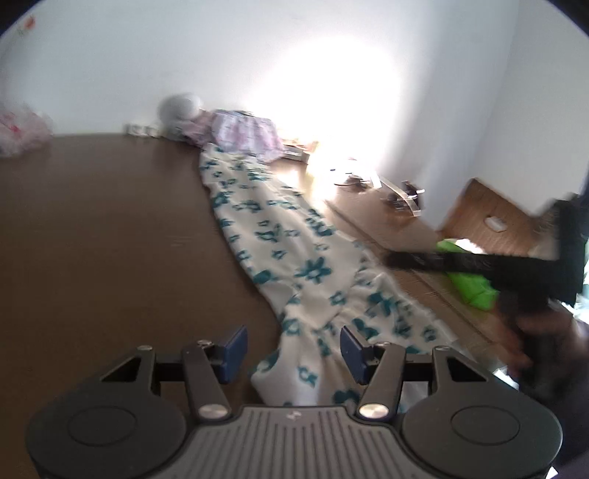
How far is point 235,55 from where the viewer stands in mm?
602

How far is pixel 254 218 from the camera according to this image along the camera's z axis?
340 mm

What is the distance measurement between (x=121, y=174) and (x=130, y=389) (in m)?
0.449

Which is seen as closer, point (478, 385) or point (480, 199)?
point (478, 385)

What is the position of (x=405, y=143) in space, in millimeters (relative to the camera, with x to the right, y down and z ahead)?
(450, -513, 986)

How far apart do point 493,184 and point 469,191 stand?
29.4 cm

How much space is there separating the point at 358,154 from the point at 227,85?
21.07 inches

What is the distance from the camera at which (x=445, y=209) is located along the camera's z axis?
131.0cm

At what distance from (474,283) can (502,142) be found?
1146 millimetres

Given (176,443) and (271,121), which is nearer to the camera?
(176,443)

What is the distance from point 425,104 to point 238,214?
3.335 feet

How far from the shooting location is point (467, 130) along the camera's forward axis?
1.037m

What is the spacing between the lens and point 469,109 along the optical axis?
3.161 feet

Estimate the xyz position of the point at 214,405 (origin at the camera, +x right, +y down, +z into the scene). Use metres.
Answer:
(-0.022, 0.036, 0.065)

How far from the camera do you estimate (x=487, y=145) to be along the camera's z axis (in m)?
1.037

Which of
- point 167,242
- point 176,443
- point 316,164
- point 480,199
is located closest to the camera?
point 176,443

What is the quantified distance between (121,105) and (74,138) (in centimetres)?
16.4

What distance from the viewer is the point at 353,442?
5.0 centimetres

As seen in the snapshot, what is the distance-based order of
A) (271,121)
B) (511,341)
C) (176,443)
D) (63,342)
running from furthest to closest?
(271,121) → (511,341) → (63,342) → (176,443)

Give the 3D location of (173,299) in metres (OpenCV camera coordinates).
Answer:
(-0.102, 0.025, 0.214)

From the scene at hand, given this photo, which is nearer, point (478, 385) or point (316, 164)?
point (478, 385)

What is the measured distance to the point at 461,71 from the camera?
821 millimetres

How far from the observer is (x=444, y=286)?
0.381 meters
